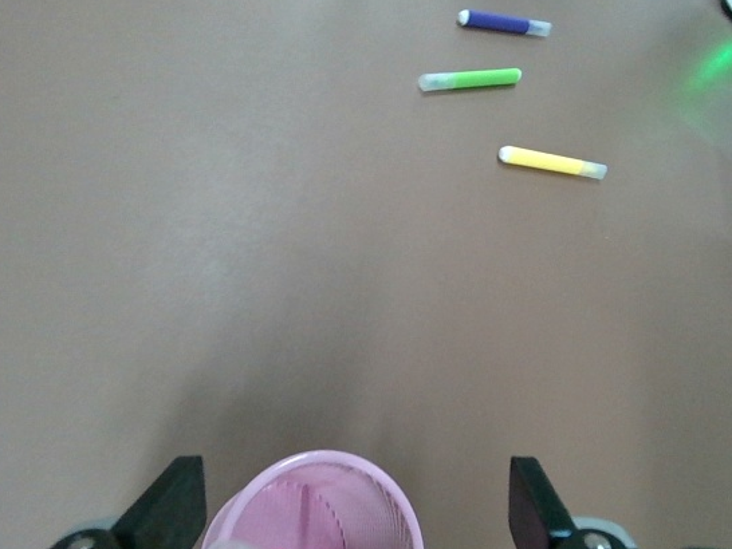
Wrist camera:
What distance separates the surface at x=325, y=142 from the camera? Roughly 43.7 cm from the viewpoint.
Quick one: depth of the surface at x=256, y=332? Approximately 34.4 cm.
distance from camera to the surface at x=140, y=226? Its depth is about 35.0 cm.
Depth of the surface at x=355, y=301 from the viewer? 38.0 cm from the camera.
